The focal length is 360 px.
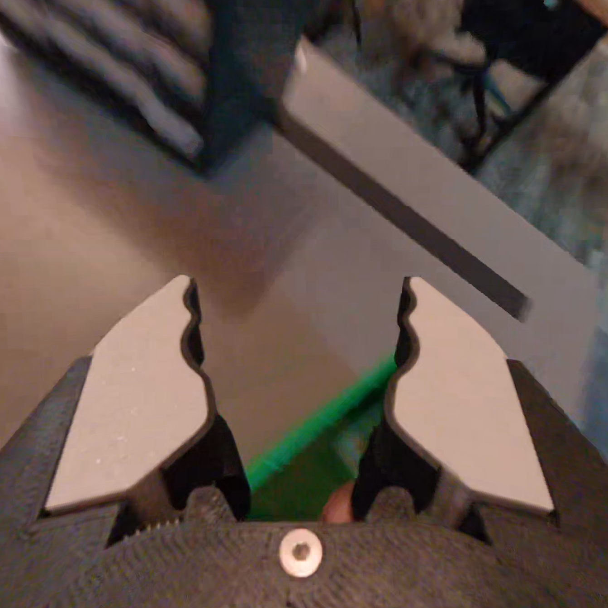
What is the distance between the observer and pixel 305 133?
472mm

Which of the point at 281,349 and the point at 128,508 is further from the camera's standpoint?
the point at 281,349

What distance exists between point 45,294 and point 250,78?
0.846 ft

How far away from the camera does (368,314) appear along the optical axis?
38.7 cm

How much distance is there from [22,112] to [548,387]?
62.7 cm

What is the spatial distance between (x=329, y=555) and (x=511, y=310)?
0.488 m

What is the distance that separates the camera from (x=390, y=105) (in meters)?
1.820

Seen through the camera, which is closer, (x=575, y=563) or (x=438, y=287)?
(x=575, y=563)

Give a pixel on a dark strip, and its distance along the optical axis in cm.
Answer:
(407,215), 47.2 cm

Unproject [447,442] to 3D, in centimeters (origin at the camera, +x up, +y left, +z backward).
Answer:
(-2.6, -2.7, -7.0)

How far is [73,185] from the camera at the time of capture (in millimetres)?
336

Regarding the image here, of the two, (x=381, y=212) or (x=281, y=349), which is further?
(x=381, y=212)

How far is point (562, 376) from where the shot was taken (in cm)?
44.1

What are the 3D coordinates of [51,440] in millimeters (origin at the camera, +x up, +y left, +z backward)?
(-26, 47, -69)

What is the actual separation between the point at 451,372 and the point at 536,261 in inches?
21.00

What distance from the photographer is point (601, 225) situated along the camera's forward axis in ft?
6.629

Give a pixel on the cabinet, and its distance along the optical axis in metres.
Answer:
(111, 22), 0.298 metres

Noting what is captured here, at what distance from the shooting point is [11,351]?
268 millimetres

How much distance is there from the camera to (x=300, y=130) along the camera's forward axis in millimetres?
470
